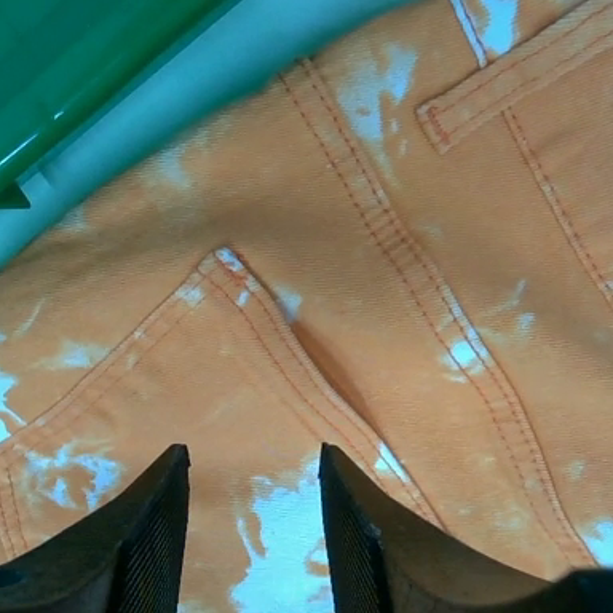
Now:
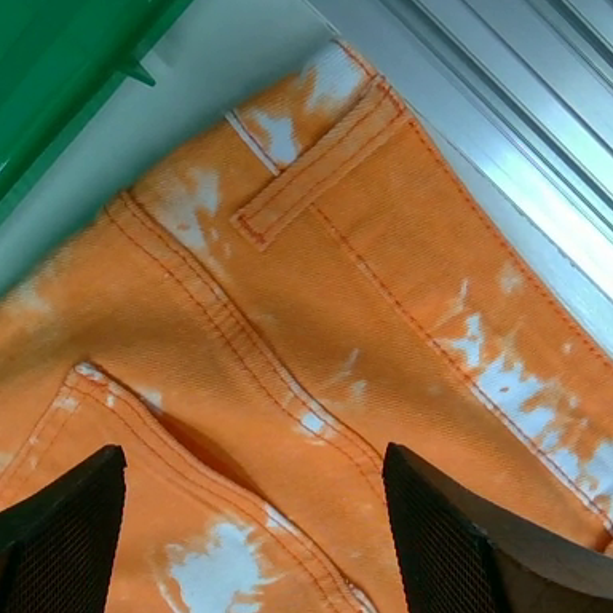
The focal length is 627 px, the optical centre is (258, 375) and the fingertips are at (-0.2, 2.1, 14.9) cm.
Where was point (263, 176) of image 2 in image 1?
[467, 65]
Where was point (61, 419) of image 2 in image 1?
[178, 313]
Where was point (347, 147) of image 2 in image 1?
[571, 44]
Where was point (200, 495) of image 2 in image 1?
[311, 423]
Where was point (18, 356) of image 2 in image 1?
[143, 234]
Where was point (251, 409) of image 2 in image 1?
[399, 329]
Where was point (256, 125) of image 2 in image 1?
[476, 1]
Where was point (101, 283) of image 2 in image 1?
[255, 163]
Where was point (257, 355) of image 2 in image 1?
[419, 269]
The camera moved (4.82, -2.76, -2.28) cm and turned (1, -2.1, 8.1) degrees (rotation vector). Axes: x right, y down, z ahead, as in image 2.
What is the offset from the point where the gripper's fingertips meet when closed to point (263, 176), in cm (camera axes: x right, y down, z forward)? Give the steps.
Same point in image 1: (467, 65)
Lens distortion: small
Corrected for the turn = (467, 65) rotated by (-1, 2.1, -8.1) degrees = (445, 47)
Shift in x = 445 − 263 = 182 px
Pixels from centre = 445 − 258 = 187 px
Depth = (focal length × move right − pixels from centre × move ahead) ÷ shift = (627 × 4.82 − 187 × (-2.28)) ÷ 182 = (3022.14 − (-426.36)) ÷ 182 = 3448.5 ÷ 182 = 18.9 cm
Right of the camera = (x − centre x) × depth ÷ focal length = (263 − 258) × 18.9 ÷ 627 = 0.2 cm
Down from the camera = (y − centre y) × depth ÷ focal length = (176 − 375) × 18.9 ÷ 627 = -6.0 cm
Offset = (right, down, depth) − fingertips = (0.2, -6.0, 18.9) − (-0.2, 2.1, 14.9) = (0.4, -8.1, 4.0) cm
Is that point where the fingertips would close? no
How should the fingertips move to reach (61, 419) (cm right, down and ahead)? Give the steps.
Same point in image 1: (178, 313)
Lens distortion: small
Corrected for the turn = (178, 313) rotated by (-1, 2.1, -8.1) degrees = (194, 334)
Shift in x = 194 − 61 = 133 px
Pixels from centre = 194 − 258 = -64 px
Depth = (focal length × move right − pixels from centre × move ahead) ÷ shift = (627 × 4.82 − (-64) × (-2.28)) ÷ 133 = (3022.14 − 145.92) ÷ 133 = 2876.22 ÷ 133 = 21.6 cm
Right of the camera = (x − centre x) × depth ÷ focal length = (61 − 258) × 21.6 ÷ 627 = -6.8 cm
Down from the camera = (y − centre y) × depth ÷ focal length = (419 − 375) × 21.6 ÷ 627 = 1.5 cm
Offset = (right, down, depth) − fingertips = (-6.8, 1.5, 21.6) − (-0.2, 2.1, 14.9) = (-6.6, -0.6, 6.7) cm
Is that point where the fingertips would close? no
